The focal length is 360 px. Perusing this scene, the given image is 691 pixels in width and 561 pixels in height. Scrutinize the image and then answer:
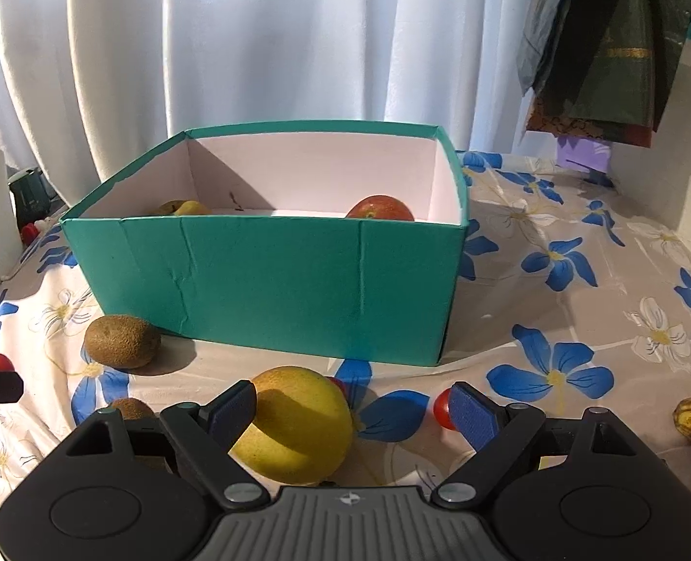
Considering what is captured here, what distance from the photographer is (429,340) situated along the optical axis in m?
0.22

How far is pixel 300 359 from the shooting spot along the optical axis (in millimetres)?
243

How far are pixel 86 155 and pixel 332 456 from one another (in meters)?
0.61

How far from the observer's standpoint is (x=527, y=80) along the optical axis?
0.34 m

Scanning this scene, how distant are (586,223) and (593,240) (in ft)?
0.15

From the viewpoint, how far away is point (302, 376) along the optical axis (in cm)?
16.5

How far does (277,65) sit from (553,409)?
1.749 ft

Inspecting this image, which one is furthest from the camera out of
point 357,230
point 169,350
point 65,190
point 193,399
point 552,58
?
point 65,190

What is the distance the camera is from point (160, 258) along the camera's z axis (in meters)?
0.21

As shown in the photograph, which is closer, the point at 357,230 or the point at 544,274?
the point at 357,230

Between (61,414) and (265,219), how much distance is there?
212 mm

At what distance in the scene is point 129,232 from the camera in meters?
0.20

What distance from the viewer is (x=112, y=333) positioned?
0.714 feet

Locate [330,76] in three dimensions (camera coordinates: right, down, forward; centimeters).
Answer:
(-2.4, -30.8, 48.4)

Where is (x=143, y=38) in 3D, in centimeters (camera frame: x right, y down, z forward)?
(-29.3, -35.8, 38.0)

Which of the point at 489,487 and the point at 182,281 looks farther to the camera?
the point at 182,281

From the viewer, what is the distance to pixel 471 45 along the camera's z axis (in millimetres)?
441
